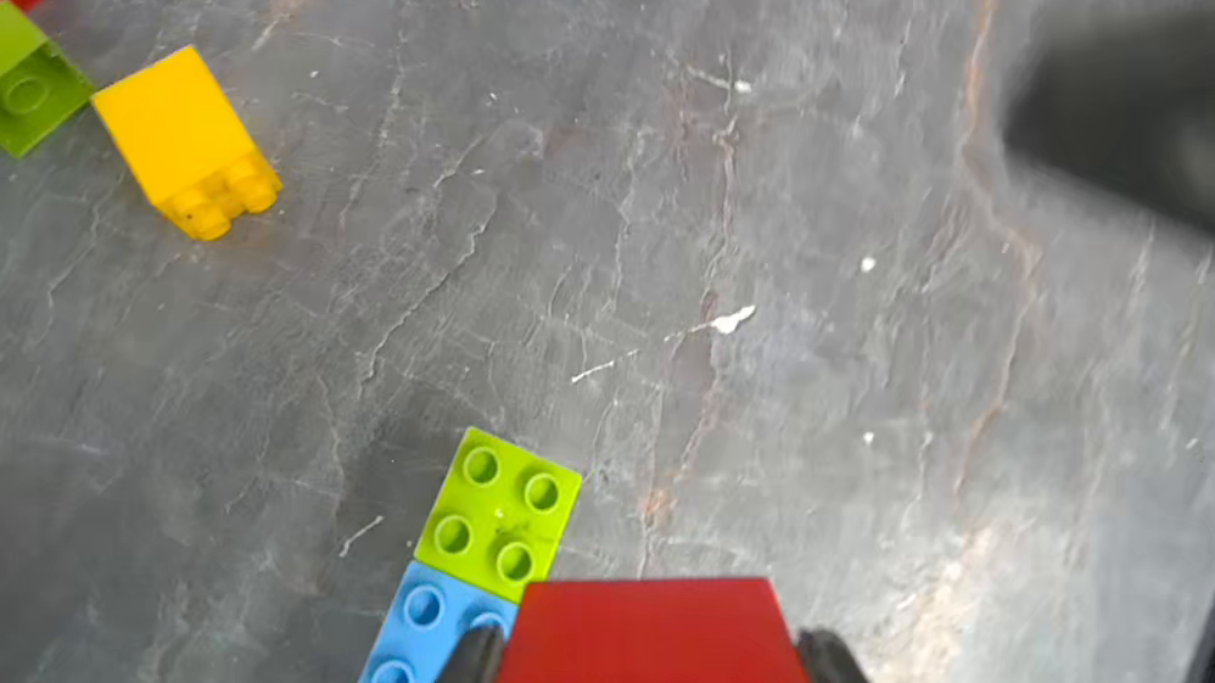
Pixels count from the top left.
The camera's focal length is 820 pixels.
Hauling the yellow brick @ (177, 129) over to the blue lego brick @ (436, 606), which side of the yellow brick @ (177, 129) is the leading side, right or left?
Answer:
right
If image x increased to the left instead, would the x of the yellow brick @ (177, 129) minus the x of the lime square brick @ (502, 510) be negative or positive?
Answer:
positive
